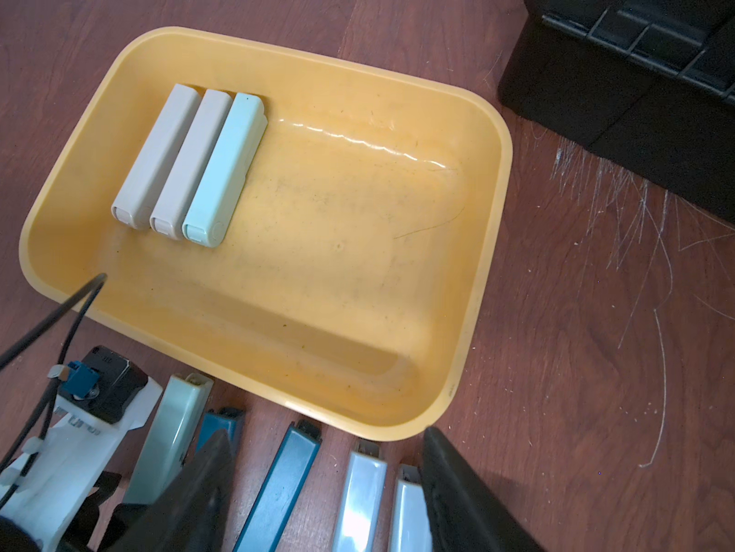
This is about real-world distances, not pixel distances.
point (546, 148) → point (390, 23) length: 217 millimetres
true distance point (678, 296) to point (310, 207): 326 millimetres
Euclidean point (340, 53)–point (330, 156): 126 millimetres
